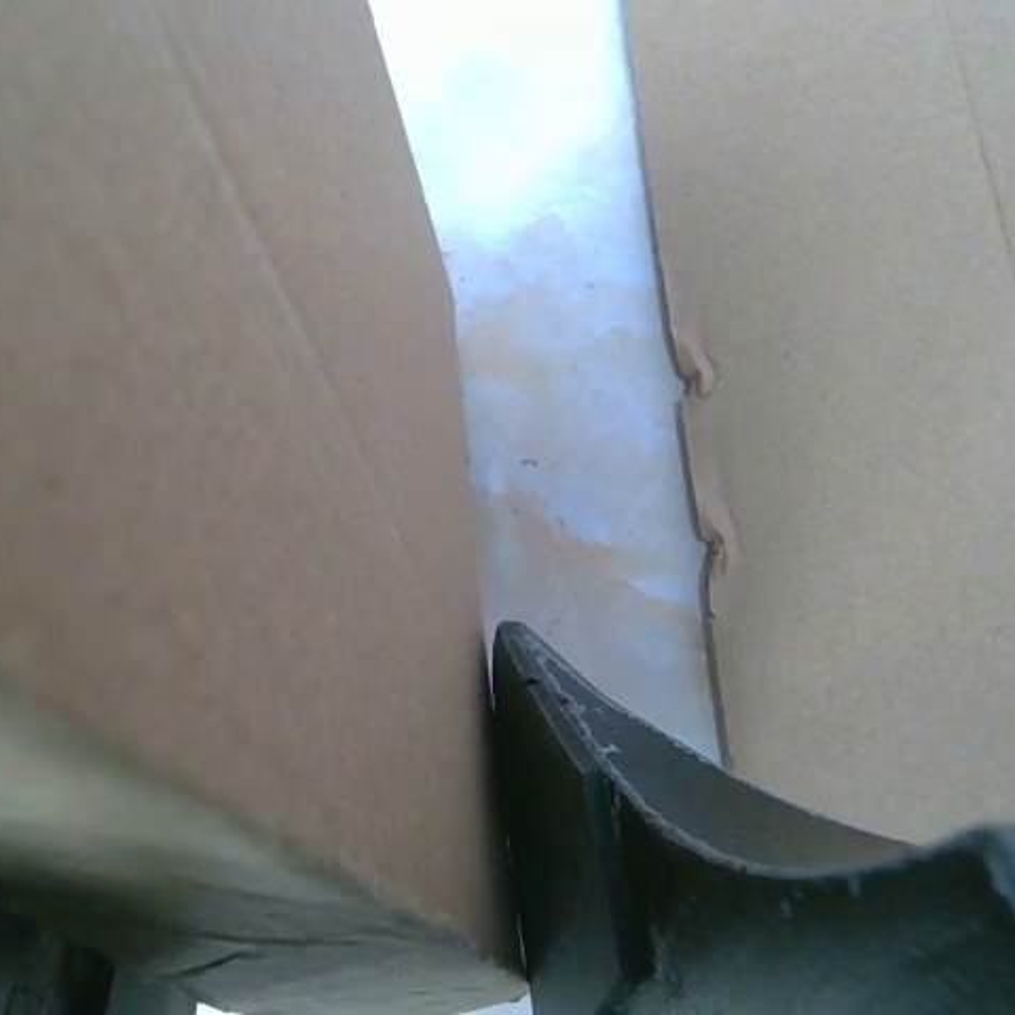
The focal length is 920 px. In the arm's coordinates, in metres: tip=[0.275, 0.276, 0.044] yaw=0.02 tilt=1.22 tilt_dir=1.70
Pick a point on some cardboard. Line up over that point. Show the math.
Cardboard: pixel (967, 185)
Spot straight below the gripper: (418, 670)
Error right in the picture: about 0.109 m
Error up in the picture: about 0.084 m
Picture right, in the arm's axes = (cos(yaw), sin(yaw)) = (cos(0.02), sin(0.02)) = (1.000, 0.020)
Picture up, in the arm's axes = (-sin(yaw), cos(yaw)) = (-0.020, 1.000)
Move = error right * picture right + error up * picture up = 0.109 * (1.000, 0.020) + 0.084 * (-0.020, 1.000) = (0.107, 0.086) m
New position = tip + move = (0.275, 0.276) + (0.107, 0.086) = (0.382, 0.362) m
Length of the move = sqrt(0.107^2 + 0.086^2) = 0.137 m
Lined up already (within 0.02 m)? 0.137 >= 0.02, so no
